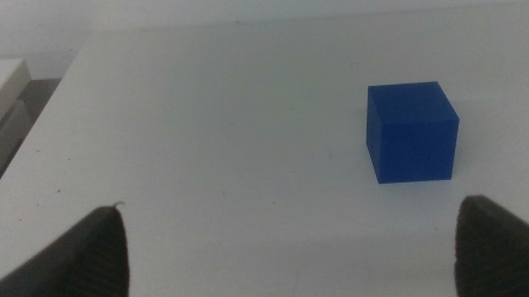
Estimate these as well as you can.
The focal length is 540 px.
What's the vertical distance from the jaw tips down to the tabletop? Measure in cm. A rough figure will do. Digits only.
16
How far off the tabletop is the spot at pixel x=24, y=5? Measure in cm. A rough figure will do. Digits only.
3
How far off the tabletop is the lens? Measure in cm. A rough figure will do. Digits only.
25
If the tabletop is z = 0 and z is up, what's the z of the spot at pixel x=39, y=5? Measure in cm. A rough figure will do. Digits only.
3
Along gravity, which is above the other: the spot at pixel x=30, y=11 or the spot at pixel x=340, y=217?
spot at pixel x=30, y=11
